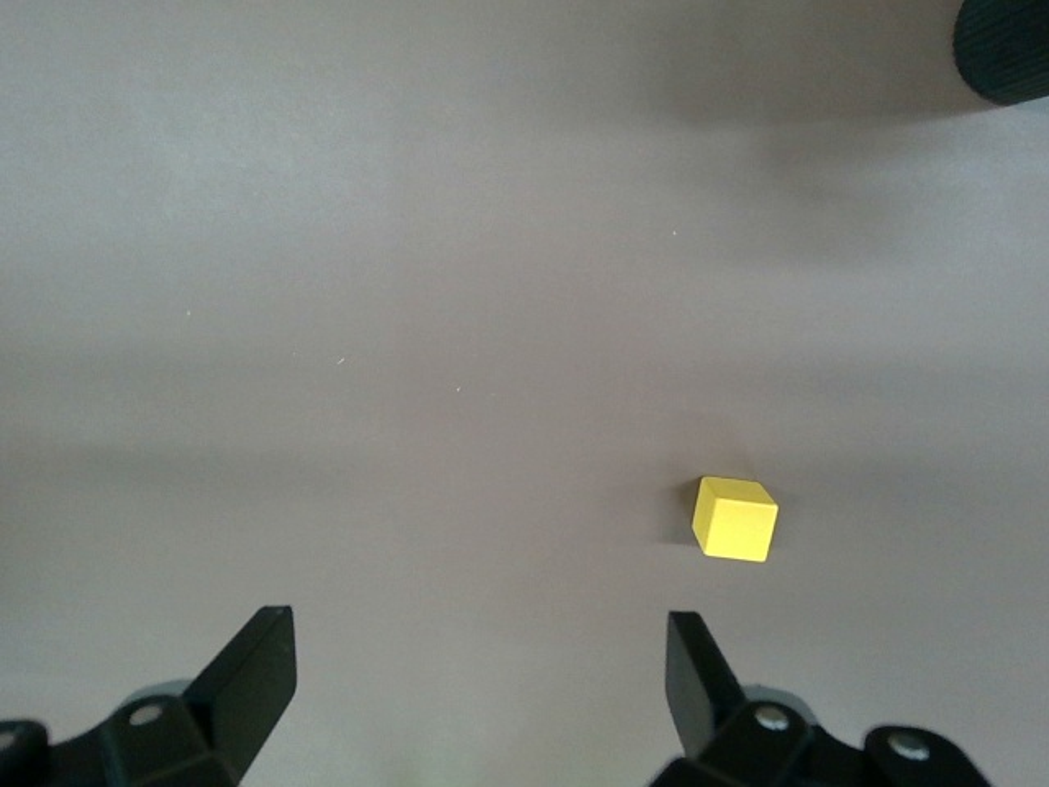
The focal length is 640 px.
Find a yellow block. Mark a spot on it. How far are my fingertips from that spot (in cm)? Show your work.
Where the fingertips would meet: pixel (486, 627), depth ≈ 16.4 cm
Yellow block: pixel (733, 523), depth ≈ 49.2 cm
Forward = object depth − fingertip depth = 49.2 − 16.4 = 32.8 cm
Right of the fingertips ≈ 17.0 cm
Down from the fingertips ≈ 4.0 cm
Straight-line distance = √(forward² + right² + down²) = √(32.8² + 17.0² + 4.0²) = 37.2 cm
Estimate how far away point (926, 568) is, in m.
0.544
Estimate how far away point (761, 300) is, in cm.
49.3
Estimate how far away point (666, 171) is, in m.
0.473
